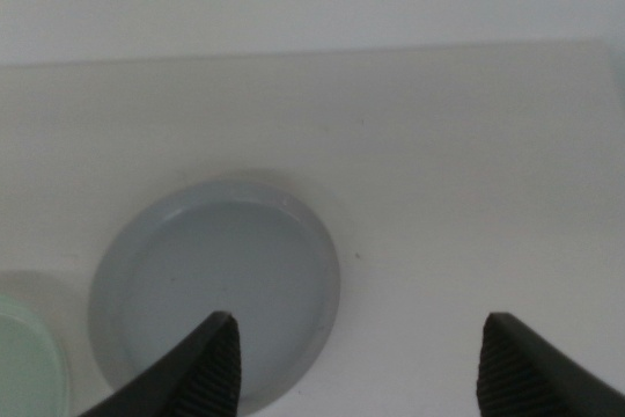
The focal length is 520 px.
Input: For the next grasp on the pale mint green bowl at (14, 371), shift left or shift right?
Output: Left.
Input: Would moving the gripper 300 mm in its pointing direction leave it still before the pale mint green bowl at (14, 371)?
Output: No.
